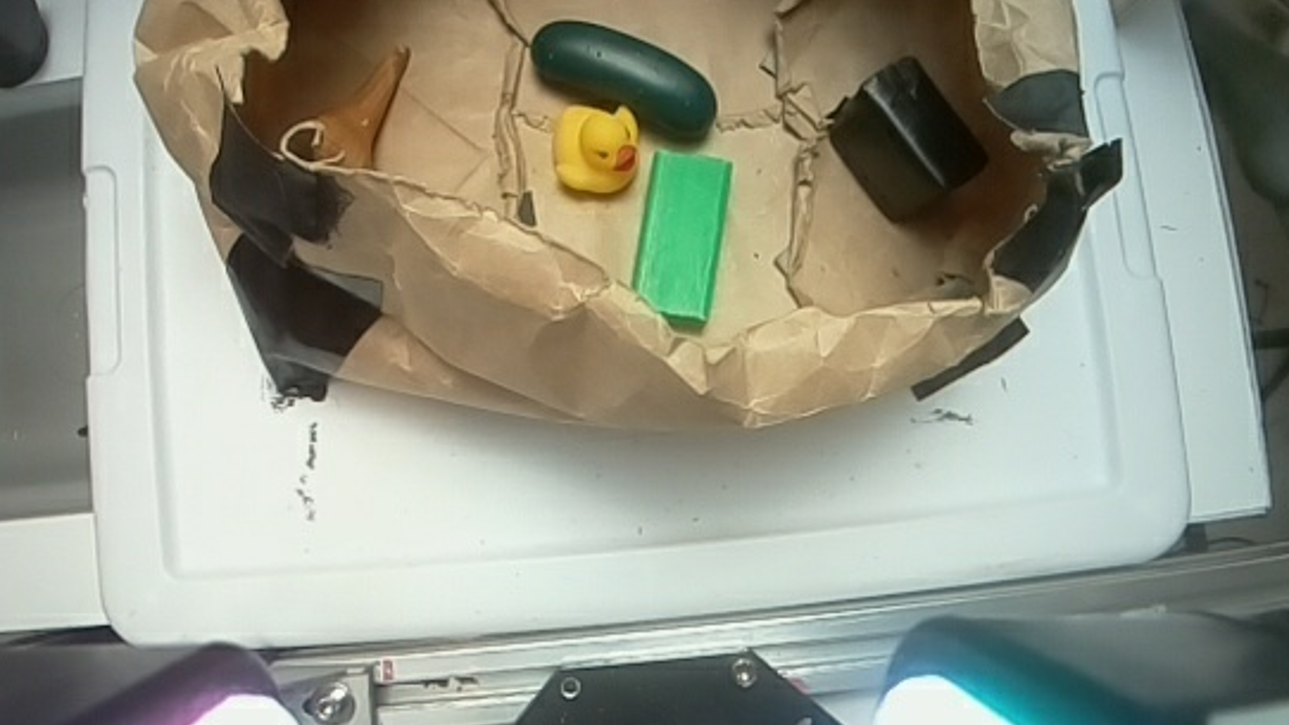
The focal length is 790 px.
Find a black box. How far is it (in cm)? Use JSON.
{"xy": [912, 136], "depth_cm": 25.3}
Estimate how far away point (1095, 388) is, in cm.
28.6
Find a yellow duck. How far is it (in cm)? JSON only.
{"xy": [595, 146], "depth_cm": 27.7}
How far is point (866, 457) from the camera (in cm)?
28.7
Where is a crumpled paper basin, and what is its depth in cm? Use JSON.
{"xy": [555, 336], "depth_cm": 18.9}
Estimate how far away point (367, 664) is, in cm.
28.8
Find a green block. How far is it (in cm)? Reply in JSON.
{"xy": [683, 234], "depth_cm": 28.6}
